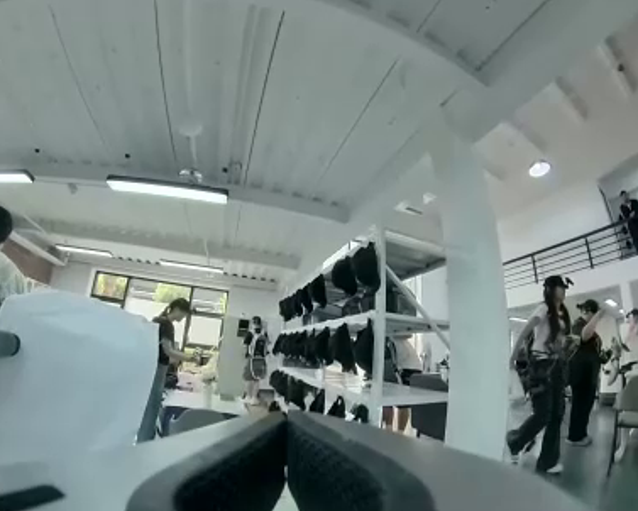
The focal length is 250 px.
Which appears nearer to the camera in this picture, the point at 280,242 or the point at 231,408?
the point at 231,408

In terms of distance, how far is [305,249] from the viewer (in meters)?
4.217

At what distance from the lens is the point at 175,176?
2378 mm

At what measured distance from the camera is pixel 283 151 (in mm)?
2188

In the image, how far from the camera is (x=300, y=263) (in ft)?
14.749

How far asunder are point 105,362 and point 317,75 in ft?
6.064

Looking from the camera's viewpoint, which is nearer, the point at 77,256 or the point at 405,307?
the point at 405,307

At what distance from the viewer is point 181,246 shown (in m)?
3.883

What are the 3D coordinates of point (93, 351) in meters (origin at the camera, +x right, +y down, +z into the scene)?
(-0.254, 0.103, 0.211)

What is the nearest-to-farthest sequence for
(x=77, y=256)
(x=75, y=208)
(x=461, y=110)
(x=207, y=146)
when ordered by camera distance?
(x=461, y=110)
(x=207, y=146)
(x=75, y=208)
(x=77, y=256)

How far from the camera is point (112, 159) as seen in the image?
209.0 centimetres

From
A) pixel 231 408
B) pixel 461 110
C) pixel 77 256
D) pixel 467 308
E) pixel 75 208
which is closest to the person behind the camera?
pixel 467 308

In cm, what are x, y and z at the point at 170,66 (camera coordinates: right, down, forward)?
(-93.5, -129.0, 134.8)

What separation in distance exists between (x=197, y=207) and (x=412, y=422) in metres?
3.223

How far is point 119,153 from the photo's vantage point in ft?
6.637

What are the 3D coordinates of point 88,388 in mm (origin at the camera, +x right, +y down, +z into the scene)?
(-253, 142, 192)

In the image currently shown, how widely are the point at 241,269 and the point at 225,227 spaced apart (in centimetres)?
141.1

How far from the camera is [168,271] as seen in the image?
4.414 meters

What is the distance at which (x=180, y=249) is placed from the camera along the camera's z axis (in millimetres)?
3860

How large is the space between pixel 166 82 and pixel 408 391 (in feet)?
8.326

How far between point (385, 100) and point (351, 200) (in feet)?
4.207

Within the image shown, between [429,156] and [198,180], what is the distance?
1.858 metres
